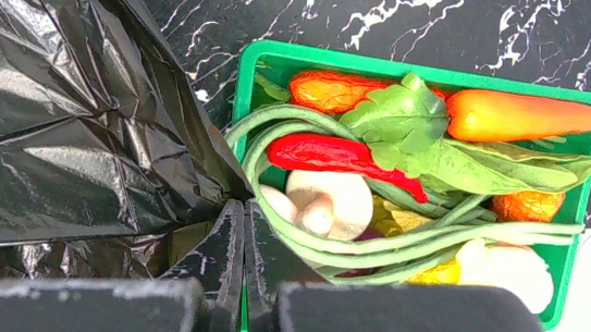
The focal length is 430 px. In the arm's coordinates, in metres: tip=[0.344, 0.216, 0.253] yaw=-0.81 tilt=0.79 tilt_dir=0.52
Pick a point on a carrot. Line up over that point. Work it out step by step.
Carrot: pixel (483, 114)
Where the gripper would land: (185, 150)
Error right in the picture ≈ 0.244 m
Error up in the picture ≈ 0.030 m
Picture right, in the arm's axes = (cos(yaw), sin(yaw)) = (cos(-0.81), sin(-0.81)) = (0.689, -0.724)
Picture up, in the arm's axes = (-sin(yaw), cos(yaw)) = (0.724, 0.689)
Move = error right × picture right + error up × picture up = 0.244 × (0.689, -0.724) + 0.030 × (0.724, 0.689) = (0.190, -0.156) m
Target = tip + move = (0.344, 0.216) + (0.190, -0.156) = (0.534, 0.060) m
Distance to move = √(0.190² + (-0.156)²) = 0.246 m
Lined up before the move (within 0.02 m)? 0.246 ≥ 0.02, so no
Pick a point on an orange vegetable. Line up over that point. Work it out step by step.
Orange vegetable: pixel (530, 206)
Where the gripper would land: (185, 150)
Error right in the picture ≈ 0.316 m
Error up in the picture ≈ -0.057 m
Picture right, in the arm's axes = (cos(yaw), sin(yaw)) = (cos(-0.81), sin(-0.81)) = (0.689, -0.724)
Picture up, in the arm's axes = (-sin(yaw), cos(yaw)) = (0.724, 0.689)
Move = error right × picture right + error up × picture up = 0.316 × (0.689, -0.724) + (-0.057) × (0.724, 0.689) = (0.176, -0.268) m
Target = tip + move = (0.344, 0.216) + (0.176, -0.268) = (0.520, -0.052) m
Distance to move = √(0.176² + (-0.268)²) = 0.321 m
Lined up before the move (within 0.02 m)? 0.321 ≥ 0.02, so no
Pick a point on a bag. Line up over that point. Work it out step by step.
Bag: pixel (58, 144)
Where the gripper would land: (185, 150)
Error right in the picture ≈ -0.080 m
Error up in the picture ≈ 0.018 m
Picture right, in the arm's axes = (cos(yaw), sin(yaw)) = (cos(-0.81), sin(-0.81)) = (0.689, -0.724)
Picture up, in the arm's axes = (-sin(yaw), cos(yaw)) = (0.724, 0.689)
Move = error right × picture right + error up × picture up = -0.080 × (0.689, -0.724) + 0.018 × (0.724, 0.689) = (-0.042, 0.070) m
Target = tip + move = (0.344, 0.216) + (-0.042, 0.070) = (0.302, 0.286) m
Distance to move = √((-0.042)² + 0.070²) = 0.082 m
Lined up before the move (within 0.02 m)? 0.082 ≥ 0.02, so no
